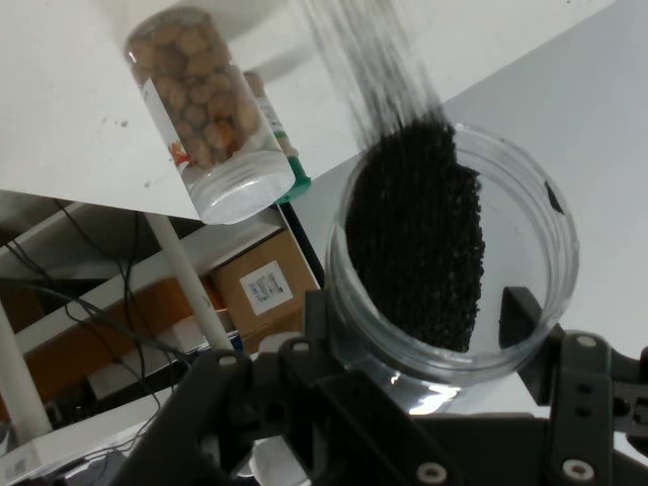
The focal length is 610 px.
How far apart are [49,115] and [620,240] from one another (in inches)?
28.34

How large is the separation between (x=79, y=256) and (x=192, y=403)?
64.62 inches

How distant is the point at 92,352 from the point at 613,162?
1141 millimetres

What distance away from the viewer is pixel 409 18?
53.0cm

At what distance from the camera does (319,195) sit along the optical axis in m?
1.001

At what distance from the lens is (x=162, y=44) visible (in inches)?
14.54

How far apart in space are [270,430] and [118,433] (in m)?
0.763

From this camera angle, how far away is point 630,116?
81.3 cm

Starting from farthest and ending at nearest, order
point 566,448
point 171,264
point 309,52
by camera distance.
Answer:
point 171,264
point 309,52
point 566,448

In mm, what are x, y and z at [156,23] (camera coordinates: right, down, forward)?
(-101, -132, 371)

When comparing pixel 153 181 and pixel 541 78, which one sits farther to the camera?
pixel 541 78

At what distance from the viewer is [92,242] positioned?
151.3 cm

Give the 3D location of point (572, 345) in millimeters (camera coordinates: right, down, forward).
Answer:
(59, 25, 147)

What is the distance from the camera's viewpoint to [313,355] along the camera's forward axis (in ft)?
0.455

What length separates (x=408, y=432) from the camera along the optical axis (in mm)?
101

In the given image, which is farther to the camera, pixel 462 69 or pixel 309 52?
pixel 462 69

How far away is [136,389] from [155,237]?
0.348 metres

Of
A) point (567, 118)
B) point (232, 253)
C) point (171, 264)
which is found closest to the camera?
point (567, 118)

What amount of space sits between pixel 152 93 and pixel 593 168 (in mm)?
659

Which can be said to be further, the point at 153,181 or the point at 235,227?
the point at 235,227

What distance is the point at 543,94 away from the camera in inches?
33.57

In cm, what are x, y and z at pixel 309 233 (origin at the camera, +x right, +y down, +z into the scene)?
(-2.6, -1.5, 100.2)

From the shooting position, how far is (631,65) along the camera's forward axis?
31.78 inches
